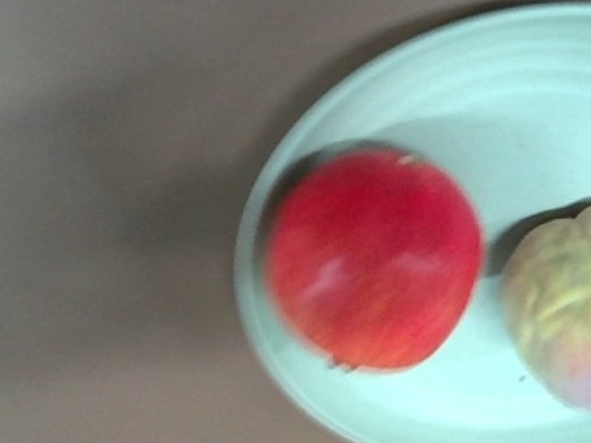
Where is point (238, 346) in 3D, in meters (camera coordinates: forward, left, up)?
(0.339, 0.027, -0.060)

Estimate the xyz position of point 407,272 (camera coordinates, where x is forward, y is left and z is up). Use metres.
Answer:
(0.221, -0.035, -0.016)

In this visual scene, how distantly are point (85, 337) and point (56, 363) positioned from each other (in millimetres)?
25

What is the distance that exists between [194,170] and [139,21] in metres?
0.062

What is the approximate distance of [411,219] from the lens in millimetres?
221

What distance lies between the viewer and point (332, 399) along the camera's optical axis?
12.86 inches

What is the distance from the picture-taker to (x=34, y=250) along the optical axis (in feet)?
1.036

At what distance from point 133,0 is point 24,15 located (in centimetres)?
4.1

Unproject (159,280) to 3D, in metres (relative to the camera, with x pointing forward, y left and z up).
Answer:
(0.319, 0.061, -0.026)

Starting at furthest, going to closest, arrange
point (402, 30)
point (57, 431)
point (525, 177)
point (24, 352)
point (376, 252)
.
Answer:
point (57, 431), point (24, 352), point (525, 177), point (402, 30), point (376, 252)

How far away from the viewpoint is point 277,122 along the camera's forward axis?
27.2cm

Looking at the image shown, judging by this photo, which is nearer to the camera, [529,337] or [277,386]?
[529,337]

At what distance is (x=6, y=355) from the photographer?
13.90 inches

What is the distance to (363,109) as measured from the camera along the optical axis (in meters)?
0.255

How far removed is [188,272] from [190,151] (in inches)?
2.40

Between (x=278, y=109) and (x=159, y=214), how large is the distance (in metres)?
0.071

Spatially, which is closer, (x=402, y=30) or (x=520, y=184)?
(x=402, y=30)

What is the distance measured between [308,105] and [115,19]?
76 millimetres

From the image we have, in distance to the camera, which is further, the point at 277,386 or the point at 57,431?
the point at 57,431

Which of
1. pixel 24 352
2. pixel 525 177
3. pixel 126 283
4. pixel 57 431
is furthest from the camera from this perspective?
pixel 57 431

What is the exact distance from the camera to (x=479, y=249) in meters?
0.238

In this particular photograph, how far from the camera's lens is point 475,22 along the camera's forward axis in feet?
0.748

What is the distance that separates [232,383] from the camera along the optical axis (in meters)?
0.353
